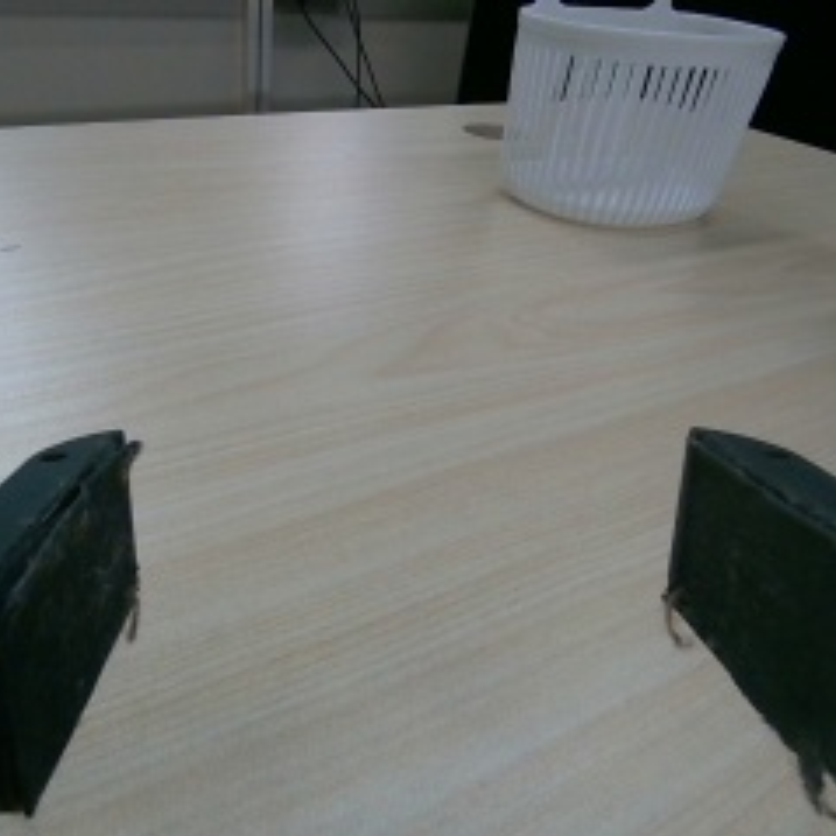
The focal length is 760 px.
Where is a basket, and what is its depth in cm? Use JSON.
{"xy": [634, 106], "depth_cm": 38.4}
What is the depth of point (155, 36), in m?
1.540
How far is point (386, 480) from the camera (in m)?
0.220
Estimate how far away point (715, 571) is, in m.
0.091
